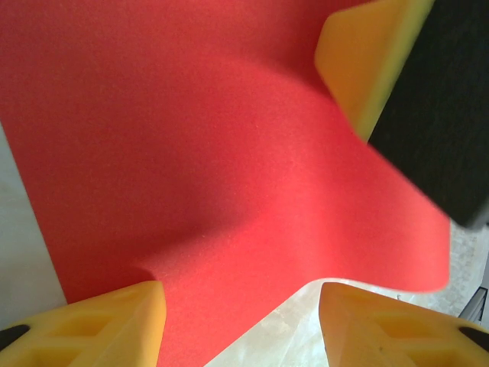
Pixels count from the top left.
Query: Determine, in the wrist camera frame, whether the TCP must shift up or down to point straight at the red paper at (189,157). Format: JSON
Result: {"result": "up"}
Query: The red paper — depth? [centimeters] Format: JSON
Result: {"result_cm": 9.5}
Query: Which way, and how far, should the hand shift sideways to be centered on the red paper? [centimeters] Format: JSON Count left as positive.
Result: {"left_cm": 1.7}
